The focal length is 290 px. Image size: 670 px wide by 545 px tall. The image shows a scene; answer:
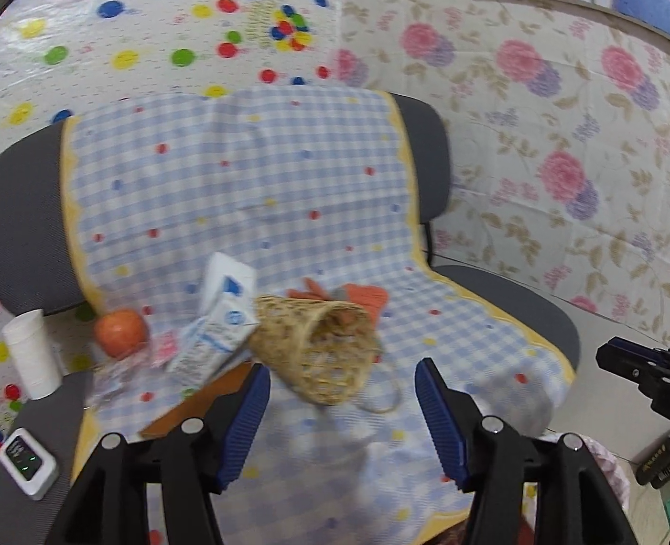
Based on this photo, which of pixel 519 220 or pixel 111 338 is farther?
pixel 519 220

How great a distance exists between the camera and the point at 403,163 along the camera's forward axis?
0.52 metres

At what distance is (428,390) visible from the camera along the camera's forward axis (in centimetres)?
9.4

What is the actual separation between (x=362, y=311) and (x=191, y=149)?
0.31 m

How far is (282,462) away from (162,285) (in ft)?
1.00

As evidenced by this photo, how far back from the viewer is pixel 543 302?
0.41 m

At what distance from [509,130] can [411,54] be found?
31.7 cm

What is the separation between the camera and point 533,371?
28.1 cm

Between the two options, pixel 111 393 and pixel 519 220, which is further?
pixel 519 220

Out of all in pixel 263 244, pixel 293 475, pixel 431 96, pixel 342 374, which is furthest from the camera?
pixel 431 96

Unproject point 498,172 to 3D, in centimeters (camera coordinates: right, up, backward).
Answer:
(36.8, 23.5, -57.2)

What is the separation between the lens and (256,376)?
0.10 meters

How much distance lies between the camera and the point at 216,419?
7.5 cm

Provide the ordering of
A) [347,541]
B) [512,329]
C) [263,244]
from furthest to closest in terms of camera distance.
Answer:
[263,244] → [512,329] → [347,541]

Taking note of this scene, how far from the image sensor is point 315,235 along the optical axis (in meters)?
0.48

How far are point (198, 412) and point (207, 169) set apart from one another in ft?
1.00

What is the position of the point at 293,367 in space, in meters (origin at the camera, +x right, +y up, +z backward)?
(-0.033, -0.074, -0.222)

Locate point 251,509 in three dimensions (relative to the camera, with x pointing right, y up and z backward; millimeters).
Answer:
(-62, -169, -155)

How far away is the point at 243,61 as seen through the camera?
0.52 metres

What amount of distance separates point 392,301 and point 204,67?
59.7 cm

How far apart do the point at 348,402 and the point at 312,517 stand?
0.374ft

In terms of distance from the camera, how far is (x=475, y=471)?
55 mm

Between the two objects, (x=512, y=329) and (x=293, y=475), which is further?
(x=512, y=329)
